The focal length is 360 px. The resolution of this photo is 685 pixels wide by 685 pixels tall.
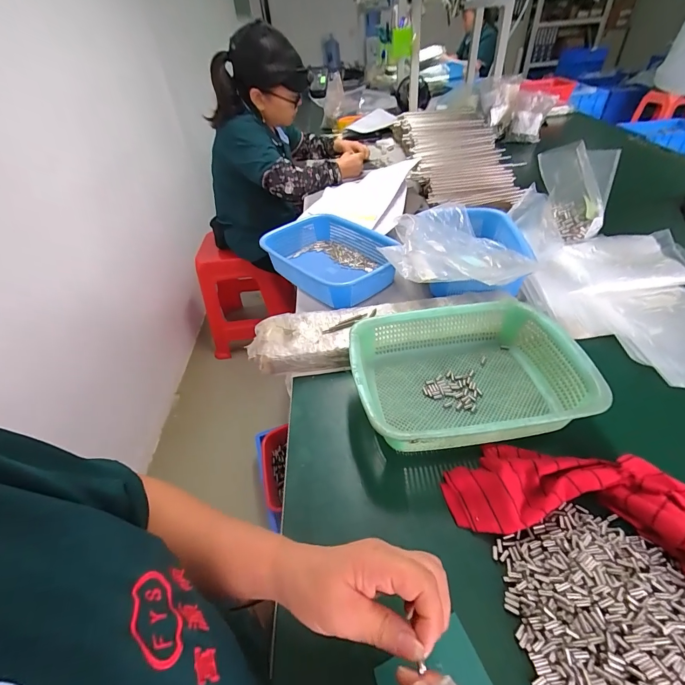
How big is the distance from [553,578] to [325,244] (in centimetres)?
72.6

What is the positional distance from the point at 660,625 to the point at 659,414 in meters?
0.365

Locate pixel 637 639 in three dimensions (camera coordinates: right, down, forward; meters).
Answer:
(0.247, 0.249, 0.301)

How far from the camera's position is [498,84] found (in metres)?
1.322

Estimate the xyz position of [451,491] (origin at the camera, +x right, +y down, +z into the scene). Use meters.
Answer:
(0.126, 0.173, 0.417)

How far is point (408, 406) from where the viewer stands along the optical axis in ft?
1.687

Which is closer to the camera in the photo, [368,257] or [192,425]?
[368,257]

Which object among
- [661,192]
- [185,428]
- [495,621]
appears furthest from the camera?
[185,428]

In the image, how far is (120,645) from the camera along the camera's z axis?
0.575 ft

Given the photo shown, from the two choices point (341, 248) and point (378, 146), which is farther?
point (378, 146)

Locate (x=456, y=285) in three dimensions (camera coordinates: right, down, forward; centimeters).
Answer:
(21.1, -10.6, 66.4)

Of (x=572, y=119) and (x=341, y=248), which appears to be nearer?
(x=341, y=248)

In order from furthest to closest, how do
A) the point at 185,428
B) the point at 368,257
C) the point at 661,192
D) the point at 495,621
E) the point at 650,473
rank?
the point at 185,428
the point at 661,192
the point at 368,257
the point at 650,473
the point at 495,621

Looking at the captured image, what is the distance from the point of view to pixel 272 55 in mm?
907

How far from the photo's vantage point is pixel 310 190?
110.3cm

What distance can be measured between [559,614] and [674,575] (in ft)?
0.397

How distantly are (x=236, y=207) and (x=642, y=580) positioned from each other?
1.228 metres

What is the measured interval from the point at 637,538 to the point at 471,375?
256mm

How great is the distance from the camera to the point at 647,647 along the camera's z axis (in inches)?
11.69

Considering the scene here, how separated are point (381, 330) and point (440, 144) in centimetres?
82.4

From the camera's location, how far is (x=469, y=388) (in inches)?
20.89

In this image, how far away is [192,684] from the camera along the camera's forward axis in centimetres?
18.8

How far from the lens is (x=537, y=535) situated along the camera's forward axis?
0.380m
